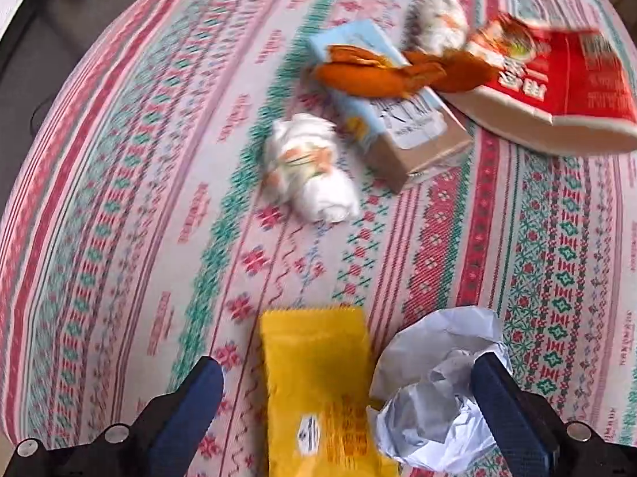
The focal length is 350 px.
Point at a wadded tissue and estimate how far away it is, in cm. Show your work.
Position in the image: (311, 169)
Edge pixels: (265, 186), (336, 163)
Size in pixels = sqrt((336 - 265)^2 + (186 - 163)^2) = 75 px
True size: about 4.1 cm
Distance from the camera = focal length * true size / size in pixels = 350 * 4.1 / 75 = 19.1 cm
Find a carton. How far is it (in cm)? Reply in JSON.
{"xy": [389, 99], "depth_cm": 18.6}
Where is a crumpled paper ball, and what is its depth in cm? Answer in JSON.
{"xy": [435, 393], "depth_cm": 12.1}
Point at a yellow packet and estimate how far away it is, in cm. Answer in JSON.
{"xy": [323, 421], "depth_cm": 17.2}
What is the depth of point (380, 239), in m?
0.20
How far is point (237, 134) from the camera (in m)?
0.21
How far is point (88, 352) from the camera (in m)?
0.18
